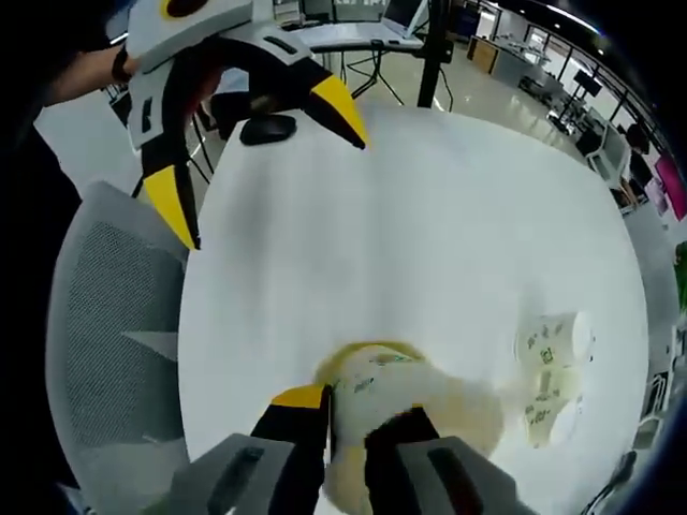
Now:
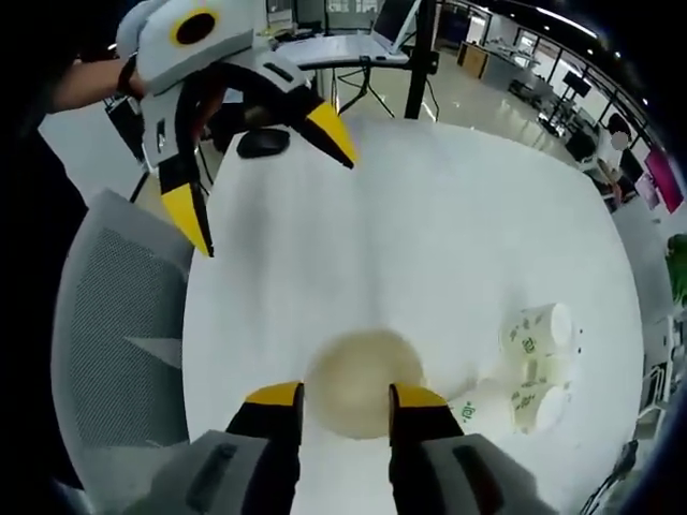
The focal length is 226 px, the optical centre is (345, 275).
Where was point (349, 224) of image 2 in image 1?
[358, 216]
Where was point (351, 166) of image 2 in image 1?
[362, 147]
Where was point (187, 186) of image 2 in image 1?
[171, 168]
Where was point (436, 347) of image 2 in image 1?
[449, 353]
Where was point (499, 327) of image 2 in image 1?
[515, 333]
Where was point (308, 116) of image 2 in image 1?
[313, 89]
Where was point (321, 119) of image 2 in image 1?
[328, 93]
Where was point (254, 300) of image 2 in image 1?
[254, 298]
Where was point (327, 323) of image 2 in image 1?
[333, 325]
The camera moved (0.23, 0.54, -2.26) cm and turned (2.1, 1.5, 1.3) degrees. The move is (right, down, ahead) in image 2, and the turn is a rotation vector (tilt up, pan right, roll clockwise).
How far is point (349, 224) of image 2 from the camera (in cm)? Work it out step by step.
Same point in image 1: (358, 216)
Lens distortion: small
With the camera's turn undone = (358, 216) rotated by (-2.1, -1.5, -1.3) degrees = (351, 225)
Shift in x = 351 - 349 = 2 px, too small to triangulate
Estimated depth: about 27.5 cm
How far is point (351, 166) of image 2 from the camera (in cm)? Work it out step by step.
Same point in image 1: (362, 147)
Lens distortion: too large to triangulate
Estimated depth: about 14.3 cm
